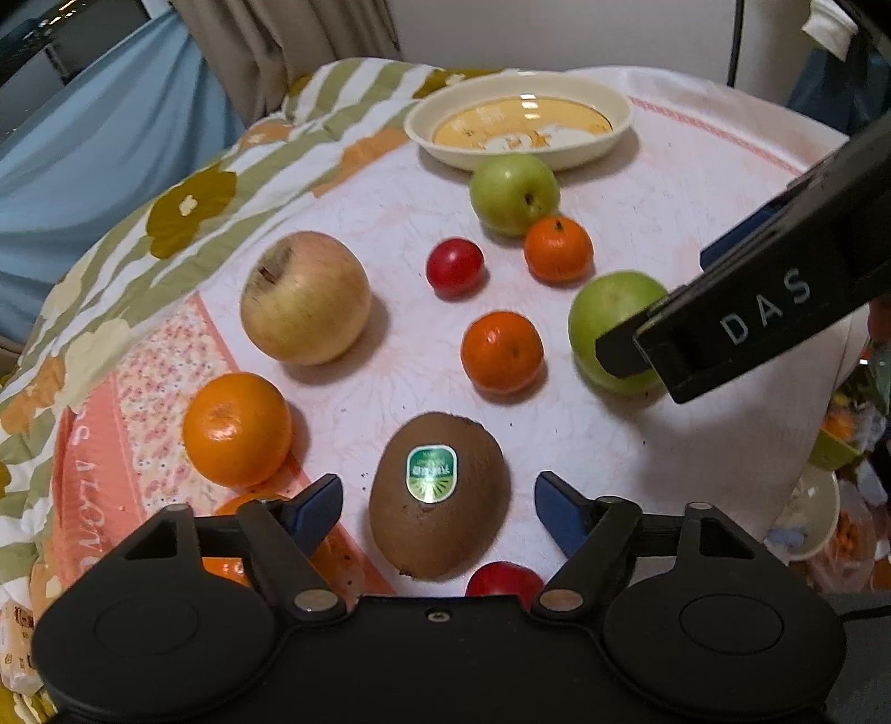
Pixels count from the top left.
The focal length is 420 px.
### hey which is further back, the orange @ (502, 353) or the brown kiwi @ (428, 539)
the orange

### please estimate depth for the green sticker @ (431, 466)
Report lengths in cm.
approx. 14.5 centimetres

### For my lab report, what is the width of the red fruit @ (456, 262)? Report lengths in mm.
approx. 31 millimetres

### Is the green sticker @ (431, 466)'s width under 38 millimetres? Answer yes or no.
yes

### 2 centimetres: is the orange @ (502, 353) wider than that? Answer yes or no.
yes

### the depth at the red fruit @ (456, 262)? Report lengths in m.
approx. 0.218 metres

